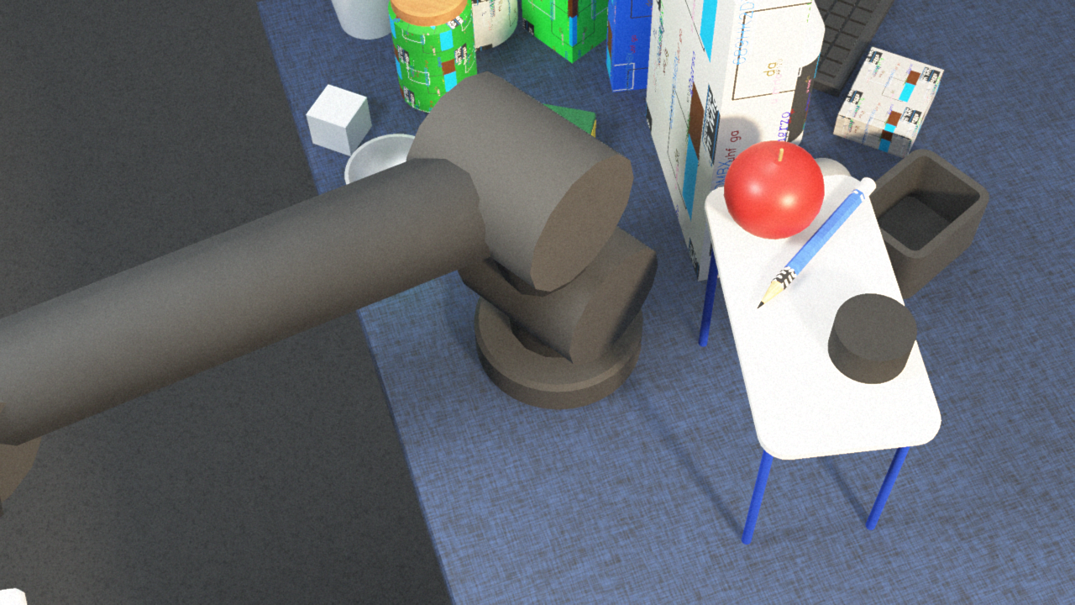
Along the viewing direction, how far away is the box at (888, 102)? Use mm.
About 1195 millimeters from the camera.

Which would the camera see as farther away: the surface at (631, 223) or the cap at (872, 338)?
the surface at (631, 223)

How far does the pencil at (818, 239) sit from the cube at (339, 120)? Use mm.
463 millimeters

